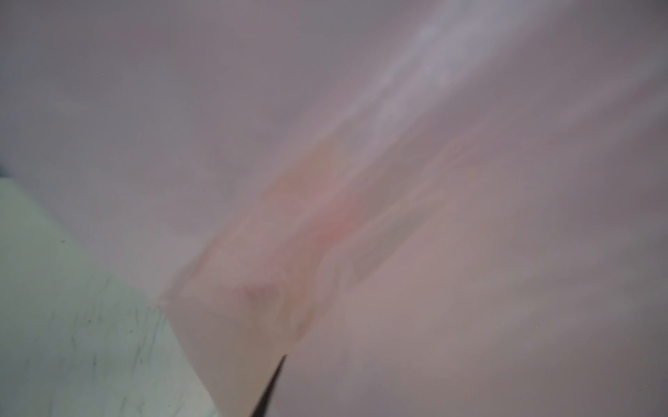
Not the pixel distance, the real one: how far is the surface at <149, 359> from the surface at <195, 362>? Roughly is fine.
around 4 cm

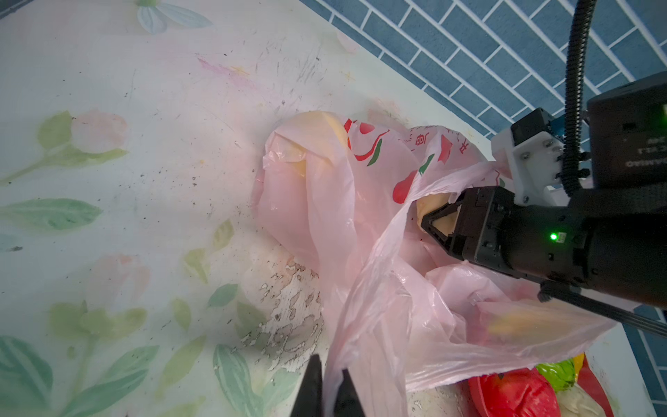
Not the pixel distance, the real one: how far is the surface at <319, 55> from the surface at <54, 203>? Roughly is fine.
around 40 cm

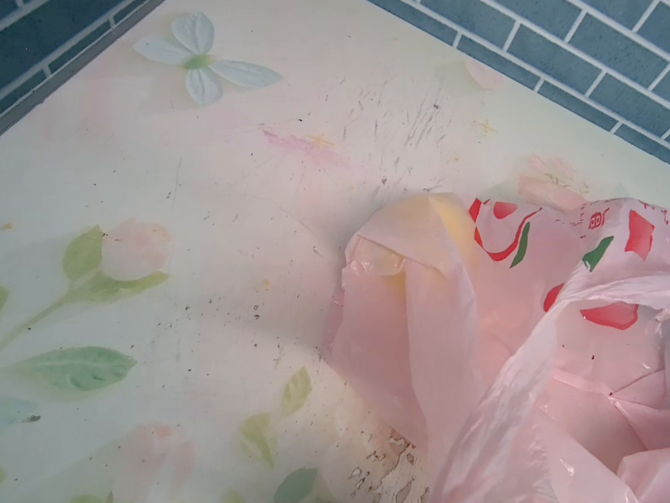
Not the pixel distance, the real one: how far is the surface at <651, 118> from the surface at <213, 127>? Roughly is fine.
around 55 cm

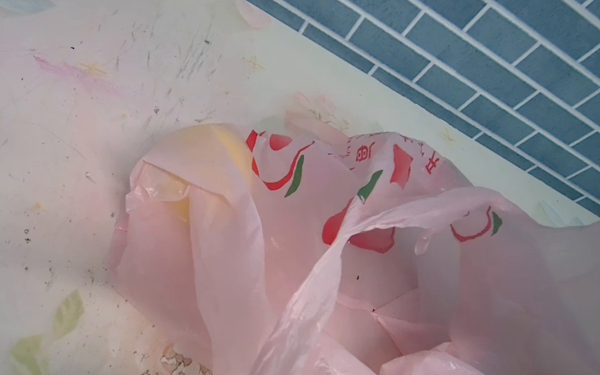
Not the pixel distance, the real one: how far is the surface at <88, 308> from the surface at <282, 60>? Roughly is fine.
around 39 cm

